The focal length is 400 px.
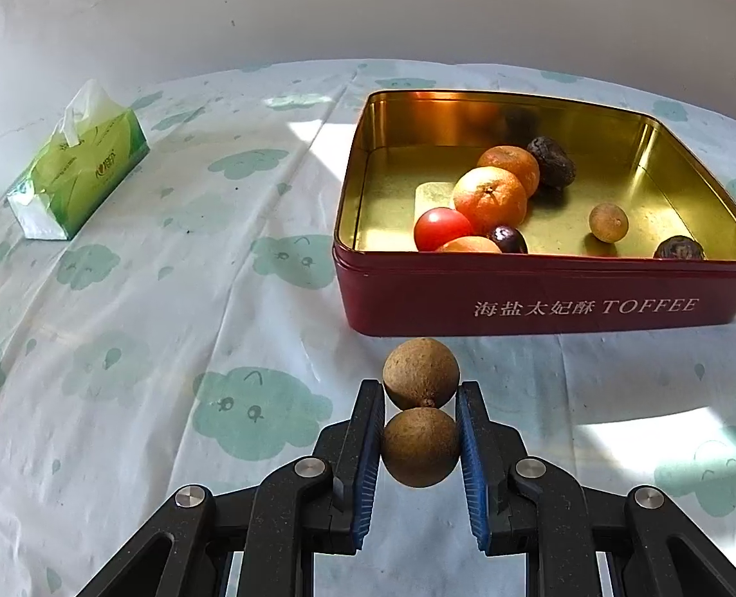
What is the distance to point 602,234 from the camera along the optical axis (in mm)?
203

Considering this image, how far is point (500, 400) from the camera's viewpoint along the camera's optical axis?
0.157 metres

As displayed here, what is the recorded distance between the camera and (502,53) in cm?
50.8

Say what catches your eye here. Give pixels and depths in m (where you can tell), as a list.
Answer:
- longan (609, 222): 0.197 m
- red toffee tin (545, 304): 0.160 m
- tomato (442, 229): 0.193 m
- green tissue box (78, 169)

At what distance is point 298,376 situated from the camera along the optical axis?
0.174m

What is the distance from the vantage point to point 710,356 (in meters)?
0.152

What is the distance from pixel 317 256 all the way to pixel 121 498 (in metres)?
0.166

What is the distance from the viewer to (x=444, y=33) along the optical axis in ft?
1.664

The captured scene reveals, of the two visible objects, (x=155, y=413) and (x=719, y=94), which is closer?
(x=155, y=413)

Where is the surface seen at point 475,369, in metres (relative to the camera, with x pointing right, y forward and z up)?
(0.047, 0.169, -0.032)

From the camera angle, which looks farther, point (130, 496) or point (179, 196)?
point (179, 196)

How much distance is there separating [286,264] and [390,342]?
7.9 cm

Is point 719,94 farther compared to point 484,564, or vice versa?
point 719,94

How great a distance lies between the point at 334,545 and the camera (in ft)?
0.222

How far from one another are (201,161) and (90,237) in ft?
0.389

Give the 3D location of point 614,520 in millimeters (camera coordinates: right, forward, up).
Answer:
(47, 58, -46)

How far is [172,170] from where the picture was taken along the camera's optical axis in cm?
31.4

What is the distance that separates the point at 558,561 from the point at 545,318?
0.133 meters
